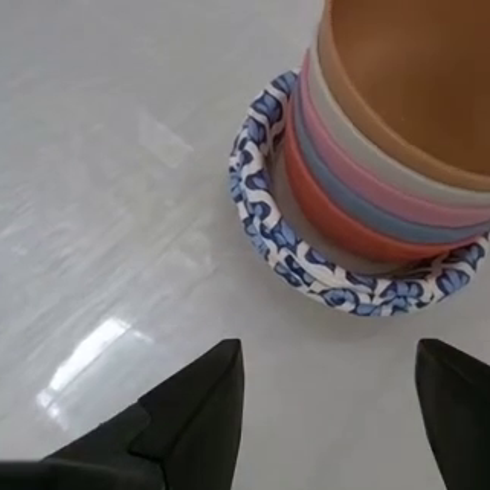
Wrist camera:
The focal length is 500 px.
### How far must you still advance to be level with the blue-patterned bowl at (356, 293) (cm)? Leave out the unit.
17.5

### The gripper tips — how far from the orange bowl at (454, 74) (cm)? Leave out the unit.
25.0

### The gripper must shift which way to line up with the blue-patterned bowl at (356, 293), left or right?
right

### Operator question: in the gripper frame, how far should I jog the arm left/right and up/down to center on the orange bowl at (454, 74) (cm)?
right 9.1, then up 6.9

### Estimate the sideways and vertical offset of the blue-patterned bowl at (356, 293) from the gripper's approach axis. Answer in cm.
right 3.2, then down 5.3

